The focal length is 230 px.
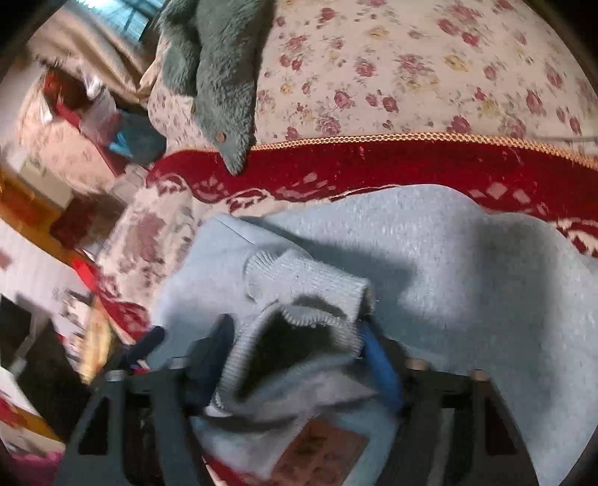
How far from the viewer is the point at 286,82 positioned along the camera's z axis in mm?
292

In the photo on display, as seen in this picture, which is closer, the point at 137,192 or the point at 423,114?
the point at 423,114

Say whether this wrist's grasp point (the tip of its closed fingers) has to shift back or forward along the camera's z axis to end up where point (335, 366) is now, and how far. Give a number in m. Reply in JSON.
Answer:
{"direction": "back", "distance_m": 0.026}

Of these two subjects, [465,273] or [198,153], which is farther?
[198,153]

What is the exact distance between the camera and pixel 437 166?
0.221m

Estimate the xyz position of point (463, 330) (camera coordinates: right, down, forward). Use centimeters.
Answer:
(10.7, 4.7, 11.3)

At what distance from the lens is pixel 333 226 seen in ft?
0.618

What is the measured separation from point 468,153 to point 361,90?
0.157 metres

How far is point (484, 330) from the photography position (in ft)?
0.343

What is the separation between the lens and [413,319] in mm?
136

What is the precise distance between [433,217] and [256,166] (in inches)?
13.86

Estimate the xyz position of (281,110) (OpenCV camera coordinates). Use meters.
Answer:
(-0.025, -0.246, 0.327)

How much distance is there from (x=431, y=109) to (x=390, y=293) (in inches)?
8.92

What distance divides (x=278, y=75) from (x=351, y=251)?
1.080ft

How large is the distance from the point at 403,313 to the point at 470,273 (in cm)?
5.8

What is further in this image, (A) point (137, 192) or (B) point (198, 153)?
(A) point (137, 192)

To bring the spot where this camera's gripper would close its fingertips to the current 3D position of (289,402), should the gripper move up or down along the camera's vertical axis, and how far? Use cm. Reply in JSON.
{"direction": "down", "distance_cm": 3.9}

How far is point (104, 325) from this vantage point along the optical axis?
0.603 meters

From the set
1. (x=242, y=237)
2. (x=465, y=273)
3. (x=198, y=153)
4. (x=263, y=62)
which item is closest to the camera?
(x=465, y=273)

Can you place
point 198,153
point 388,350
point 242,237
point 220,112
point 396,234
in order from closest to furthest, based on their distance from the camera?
1. point 388,350
2. point 396,234
3. point 242,237
4. point 220,112
5. point 198,153

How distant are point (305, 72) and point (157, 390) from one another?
1.271ft

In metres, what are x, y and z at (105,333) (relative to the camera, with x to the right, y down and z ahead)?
(-0.666, 0.266, 0.564)

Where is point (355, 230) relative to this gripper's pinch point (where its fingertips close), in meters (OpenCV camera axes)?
(0.046, -0.058, 0.049)

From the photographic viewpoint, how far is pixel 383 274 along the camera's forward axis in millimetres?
160

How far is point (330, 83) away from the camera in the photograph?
0.252 metres

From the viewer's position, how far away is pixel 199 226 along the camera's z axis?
0.479 m

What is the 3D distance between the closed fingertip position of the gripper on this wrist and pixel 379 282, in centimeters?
7.0
